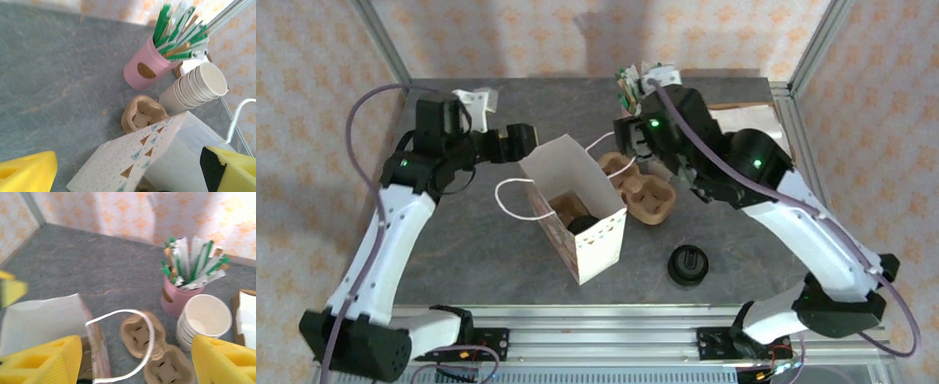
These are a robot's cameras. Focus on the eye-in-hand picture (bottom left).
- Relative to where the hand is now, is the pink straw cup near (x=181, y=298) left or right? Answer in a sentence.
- Horizontally, the pink straw cup near (x=181, y=298) is offset from the gripper to the right.
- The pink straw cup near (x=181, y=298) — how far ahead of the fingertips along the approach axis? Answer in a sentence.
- In the gripper's forward direction, the gap from the tips to the pink straw cup near (x=181, y=298) measures 11.9 inches.
